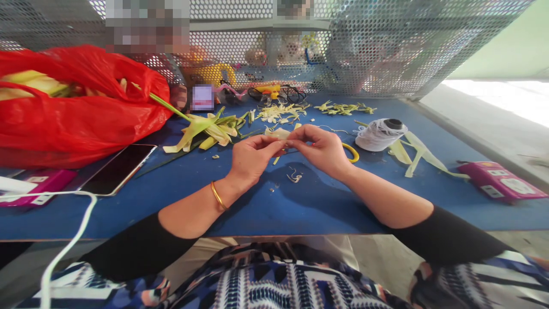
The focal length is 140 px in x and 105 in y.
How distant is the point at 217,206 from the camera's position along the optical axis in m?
0.193

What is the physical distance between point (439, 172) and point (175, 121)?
72.8 cm

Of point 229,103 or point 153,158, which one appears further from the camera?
point 229,103

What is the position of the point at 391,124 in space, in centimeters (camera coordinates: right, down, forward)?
(25.7, -8.2, 29.0)

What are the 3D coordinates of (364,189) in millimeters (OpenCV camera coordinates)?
(139, 69, 200)

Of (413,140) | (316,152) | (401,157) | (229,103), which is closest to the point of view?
(316,152)

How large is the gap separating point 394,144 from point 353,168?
22.7cm

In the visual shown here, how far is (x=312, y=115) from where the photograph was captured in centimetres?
46.7

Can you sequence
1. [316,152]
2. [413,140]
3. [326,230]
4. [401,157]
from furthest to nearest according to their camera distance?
[413,140]
[401,157]
[326,230]
[316,152]

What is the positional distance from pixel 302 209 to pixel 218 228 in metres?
0.151

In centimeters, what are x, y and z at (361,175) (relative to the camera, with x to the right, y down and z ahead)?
(13.6, 4.2, 20.3)

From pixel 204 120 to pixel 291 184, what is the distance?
0.306 meters

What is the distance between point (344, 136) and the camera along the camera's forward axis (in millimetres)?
389

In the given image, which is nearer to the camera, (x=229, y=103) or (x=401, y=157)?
(x=401, y=157)

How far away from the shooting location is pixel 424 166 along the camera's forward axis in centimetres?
31.7

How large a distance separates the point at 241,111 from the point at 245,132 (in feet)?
0.489

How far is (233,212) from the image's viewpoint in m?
0.248

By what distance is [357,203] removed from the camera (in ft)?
0.847

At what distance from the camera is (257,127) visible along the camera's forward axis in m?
0.421

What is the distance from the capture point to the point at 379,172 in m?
0.310

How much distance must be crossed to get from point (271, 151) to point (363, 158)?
26.5 centimetres

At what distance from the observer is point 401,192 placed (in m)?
0.190
